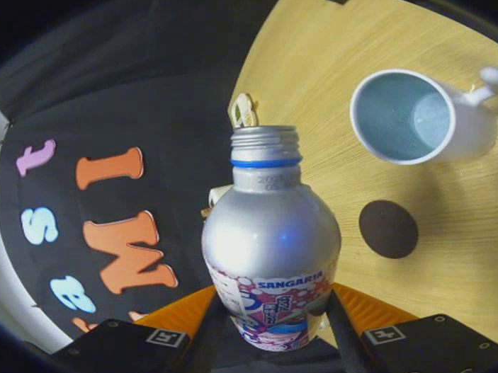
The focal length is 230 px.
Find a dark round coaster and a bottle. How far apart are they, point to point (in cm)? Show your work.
Dark round coaster: at (389, 231), depth ≈ 20.8 cm
Bottle: at (270, 231), depth ≈ 8.5 cm
Gap in the image plane ≈ 12.3 cm
Depth gap = 20.8 - 8.5 = 12.3 cm
Straight-line distance = sqrt(gap in the image plane^2 + depth gap^2) = sqrt(12.3^2 + 12.3^2) = 17.4 cm
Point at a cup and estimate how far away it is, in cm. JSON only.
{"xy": [421, 121], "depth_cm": 13.3}
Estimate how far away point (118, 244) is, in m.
0.58
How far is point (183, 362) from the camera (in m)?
0.06
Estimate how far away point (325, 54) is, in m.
0.20
